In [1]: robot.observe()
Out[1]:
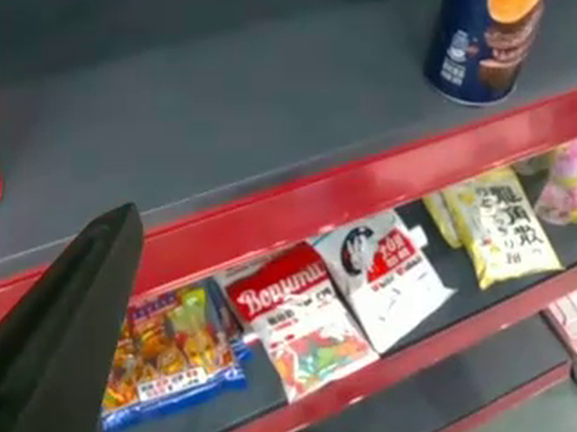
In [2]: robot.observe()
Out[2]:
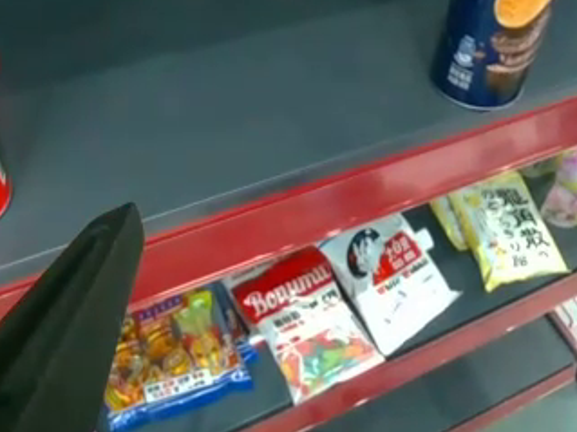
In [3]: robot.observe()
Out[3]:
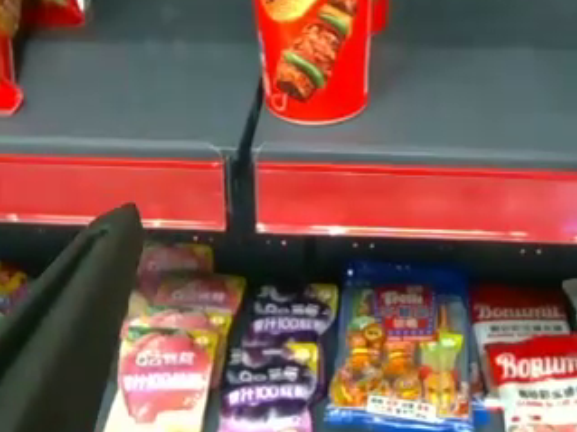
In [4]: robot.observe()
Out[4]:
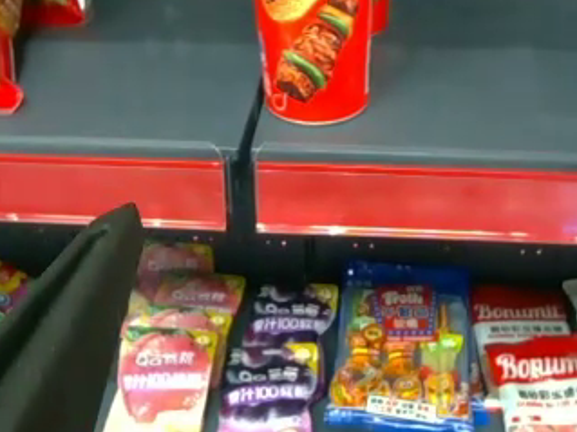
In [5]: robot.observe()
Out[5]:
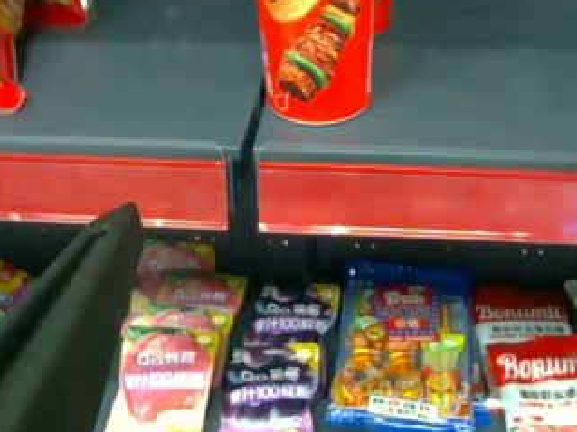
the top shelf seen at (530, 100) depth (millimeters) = 368
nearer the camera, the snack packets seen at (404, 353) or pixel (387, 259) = snack packets seen at (404, 353)
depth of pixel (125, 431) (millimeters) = 651
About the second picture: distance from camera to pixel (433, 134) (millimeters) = 387
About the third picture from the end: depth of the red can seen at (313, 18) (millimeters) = 320
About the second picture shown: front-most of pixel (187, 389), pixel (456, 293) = pixel (187, 389)
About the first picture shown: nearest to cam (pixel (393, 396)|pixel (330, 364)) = pixel (330, 364)
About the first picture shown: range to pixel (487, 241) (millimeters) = 811
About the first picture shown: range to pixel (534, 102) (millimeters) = 407
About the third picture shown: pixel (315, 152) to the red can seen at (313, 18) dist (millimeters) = 70
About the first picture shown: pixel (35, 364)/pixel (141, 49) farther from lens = pixel (141, 49)
